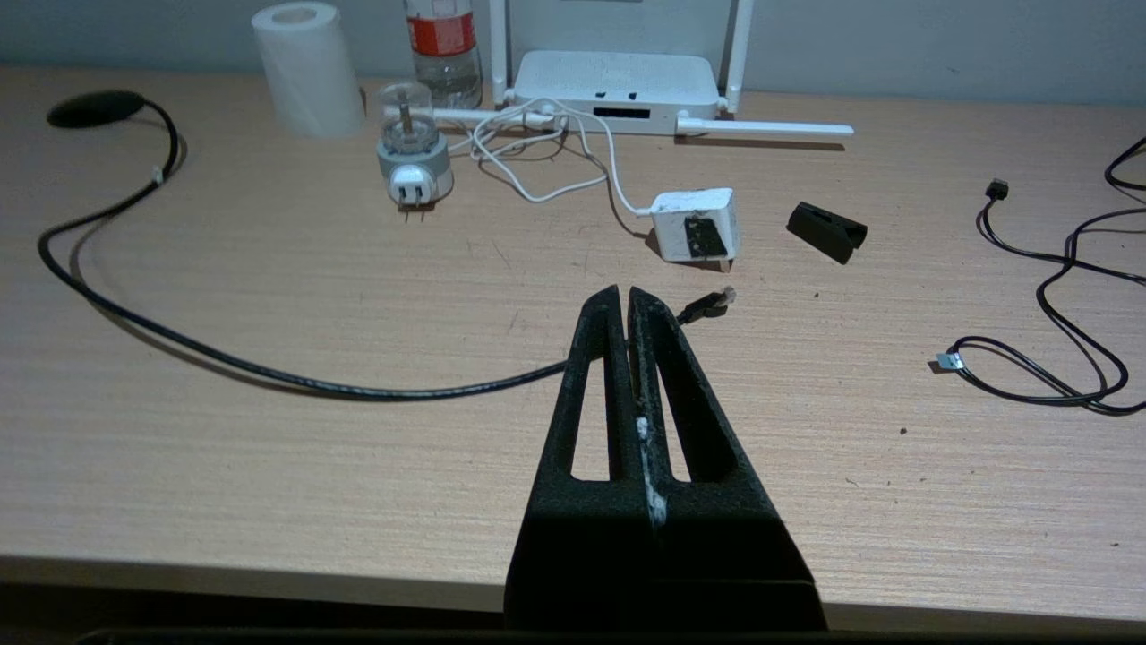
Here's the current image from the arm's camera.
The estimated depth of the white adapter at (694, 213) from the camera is 41.7 centimeters.
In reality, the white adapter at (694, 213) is 5.9 centimeters wide.
